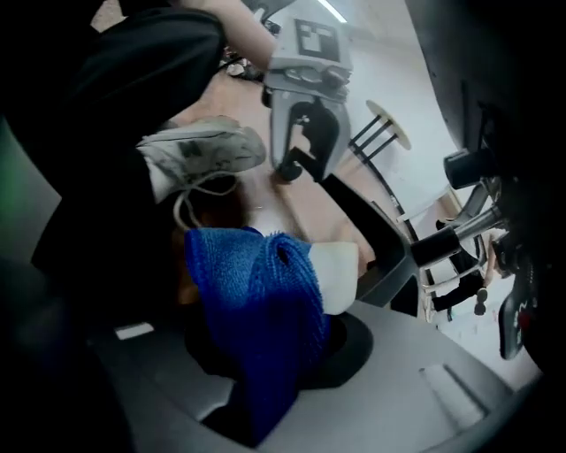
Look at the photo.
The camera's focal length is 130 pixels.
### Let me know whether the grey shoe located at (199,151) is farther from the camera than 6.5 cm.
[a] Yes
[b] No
a

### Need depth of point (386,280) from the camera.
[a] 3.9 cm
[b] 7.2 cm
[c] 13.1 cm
c

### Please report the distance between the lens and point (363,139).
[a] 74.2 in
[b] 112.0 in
a

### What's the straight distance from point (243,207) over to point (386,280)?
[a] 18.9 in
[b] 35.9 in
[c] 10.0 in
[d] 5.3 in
c

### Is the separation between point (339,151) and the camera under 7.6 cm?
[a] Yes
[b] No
b

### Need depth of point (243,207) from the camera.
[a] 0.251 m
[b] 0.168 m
a

